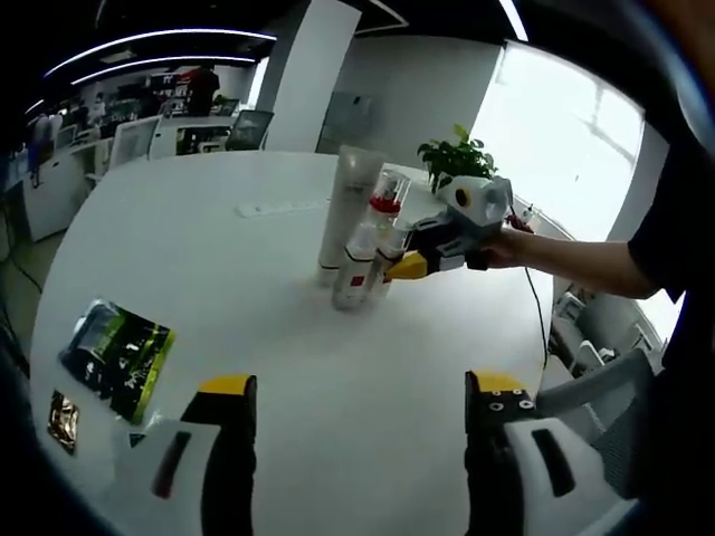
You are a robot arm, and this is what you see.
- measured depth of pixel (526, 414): 0.06 metres
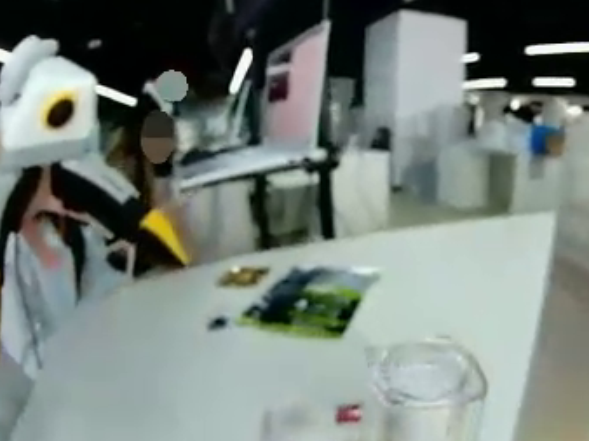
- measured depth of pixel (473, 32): 4.61 metres
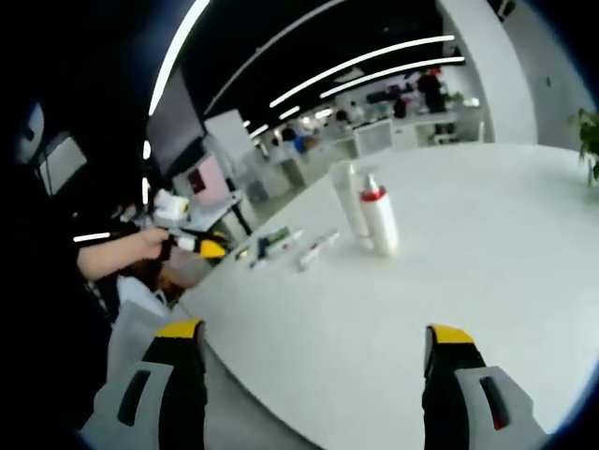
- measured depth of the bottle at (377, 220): 0.32 metres
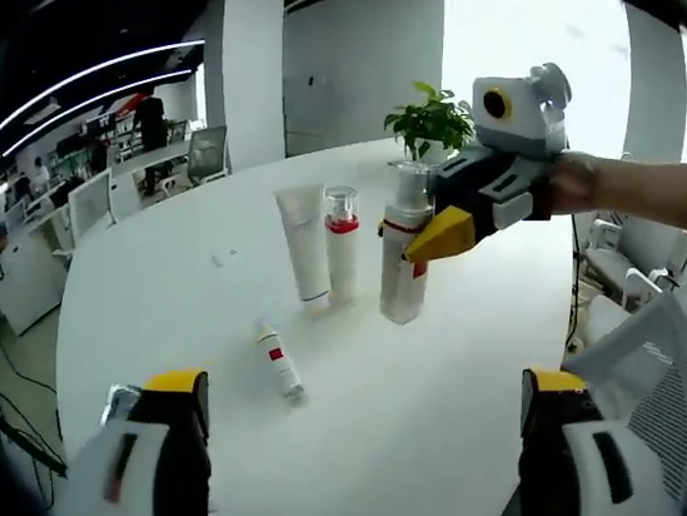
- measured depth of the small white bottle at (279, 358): 0.28 metres
